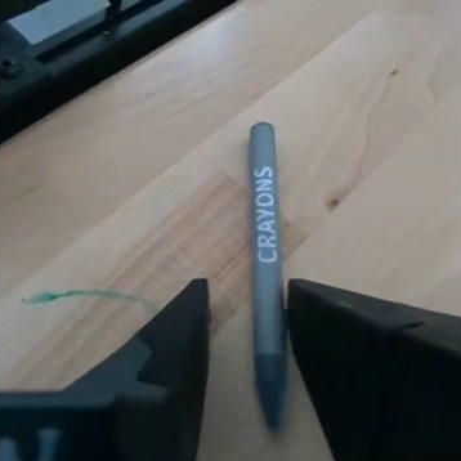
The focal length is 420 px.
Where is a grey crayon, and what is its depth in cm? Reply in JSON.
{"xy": [264, 220], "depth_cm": 11.9}
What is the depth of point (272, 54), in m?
0.161
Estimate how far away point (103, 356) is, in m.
0.104
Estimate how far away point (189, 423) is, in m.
0.074
